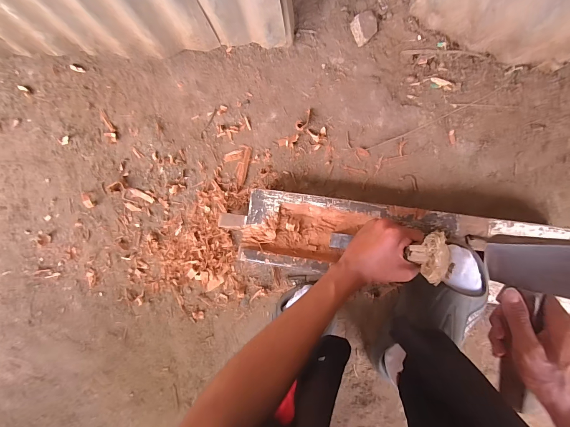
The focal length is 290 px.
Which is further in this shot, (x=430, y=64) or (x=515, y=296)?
(x=430, y=64)

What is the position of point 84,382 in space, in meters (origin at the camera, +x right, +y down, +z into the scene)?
(-0.418, 0.353, 0.608)

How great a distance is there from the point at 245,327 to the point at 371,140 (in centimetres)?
44.1

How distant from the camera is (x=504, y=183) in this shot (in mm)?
527

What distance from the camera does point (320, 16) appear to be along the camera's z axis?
0.575m

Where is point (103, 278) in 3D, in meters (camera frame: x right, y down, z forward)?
(-0.387, 0.139, 0.621)

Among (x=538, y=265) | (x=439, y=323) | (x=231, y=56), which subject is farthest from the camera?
(x=231, y=56)

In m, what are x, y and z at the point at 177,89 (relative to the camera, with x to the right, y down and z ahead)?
(-0.220, -0.255, 0.597)

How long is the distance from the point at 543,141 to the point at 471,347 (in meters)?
0.397

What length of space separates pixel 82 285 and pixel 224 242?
326 millimetres

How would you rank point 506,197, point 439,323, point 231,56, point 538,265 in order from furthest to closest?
point 231,56 > point 506,197 > point 439,323 > point 538,265

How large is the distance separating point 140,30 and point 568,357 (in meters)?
0.747

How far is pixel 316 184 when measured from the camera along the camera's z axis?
572mm

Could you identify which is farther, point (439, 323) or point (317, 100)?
point (317, 100)

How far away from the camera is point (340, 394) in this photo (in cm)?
56.0

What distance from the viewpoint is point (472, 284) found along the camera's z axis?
44.5 cm

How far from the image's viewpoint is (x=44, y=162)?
62.2cm

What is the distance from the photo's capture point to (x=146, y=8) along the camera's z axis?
460mm

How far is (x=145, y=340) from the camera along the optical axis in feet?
2.000

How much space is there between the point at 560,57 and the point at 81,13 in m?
0.807

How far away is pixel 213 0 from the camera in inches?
17.59

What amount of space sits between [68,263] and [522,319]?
794mm

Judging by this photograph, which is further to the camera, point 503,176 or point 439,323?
point 503,176
